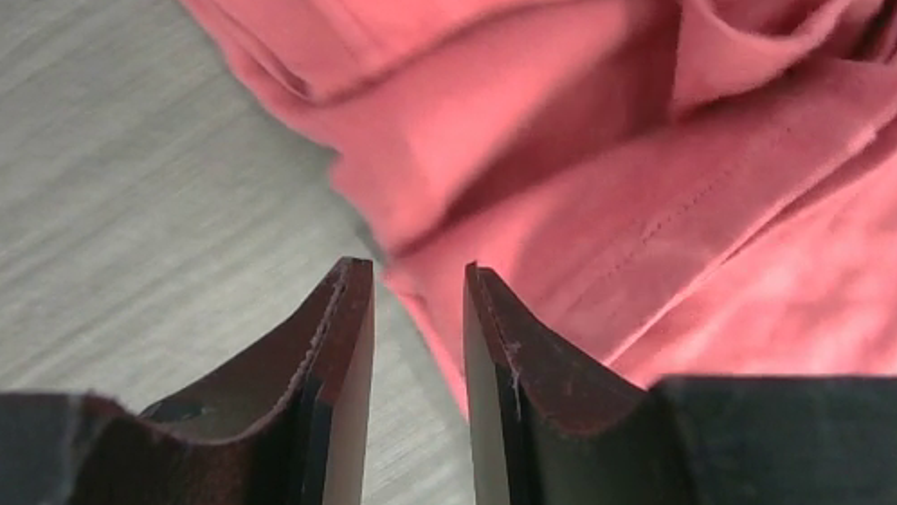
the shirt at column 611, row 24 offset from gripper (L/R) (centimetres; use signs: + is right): 5
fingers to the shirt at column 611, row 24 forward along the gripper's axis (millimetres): 62
